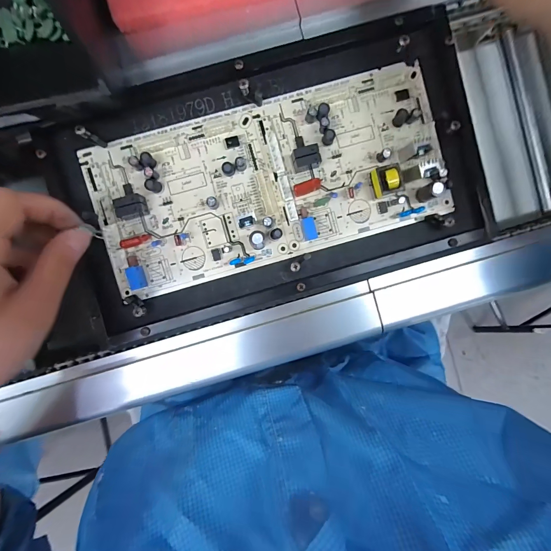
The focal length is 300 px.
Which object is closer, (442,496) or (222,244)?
(442,496)

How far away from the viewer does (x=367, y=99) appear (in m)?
0.250

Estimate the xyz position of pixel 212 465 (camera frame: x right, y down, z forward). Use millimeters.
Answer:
(-44, 132, 208)

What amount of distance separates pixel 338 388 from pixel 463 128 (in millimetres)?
241

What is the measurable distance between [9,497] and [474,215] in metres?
0.423

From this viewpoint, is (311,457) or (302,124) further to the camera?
(302,124)

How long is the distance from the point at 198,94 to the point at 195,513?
30.3 centimetres

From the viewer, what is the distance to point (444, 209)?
255 millimetres

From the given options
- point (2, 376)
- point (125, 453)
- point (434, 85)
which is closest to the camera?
point (2, 376)

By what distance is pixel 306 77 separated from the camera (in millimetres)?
248

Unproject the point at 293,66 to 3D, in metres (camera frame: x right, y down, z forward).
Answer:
(0.015, -0.172, 0.246)

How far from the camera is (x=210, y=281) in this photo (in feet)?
0.830

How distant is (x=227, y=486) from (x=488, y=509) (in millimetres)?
154

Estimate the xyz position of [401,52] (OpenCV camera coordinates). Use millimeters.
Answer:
(102, -181, 243)

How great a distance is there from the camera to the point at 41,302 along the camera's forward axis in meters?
0.166

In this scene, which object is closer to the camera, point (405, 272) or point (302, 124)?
point (302, 124)

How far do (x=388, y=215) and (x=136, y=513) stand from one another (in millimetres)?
282

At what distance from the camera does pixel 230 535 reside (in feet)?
0.592

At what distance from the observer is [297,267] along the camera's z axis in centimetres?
24.1

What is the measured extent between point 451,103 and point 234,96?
7.05 inches

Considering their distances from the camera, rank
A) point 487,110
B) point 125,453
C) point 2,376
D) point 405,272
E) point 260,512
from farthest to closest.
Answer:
point 405,272 > point 487,110 > point 125,453 > point 260,512 > point 2,376

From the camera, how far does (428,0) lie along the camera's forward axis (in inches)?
9.76

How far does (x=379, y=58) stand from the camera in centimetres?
24.6
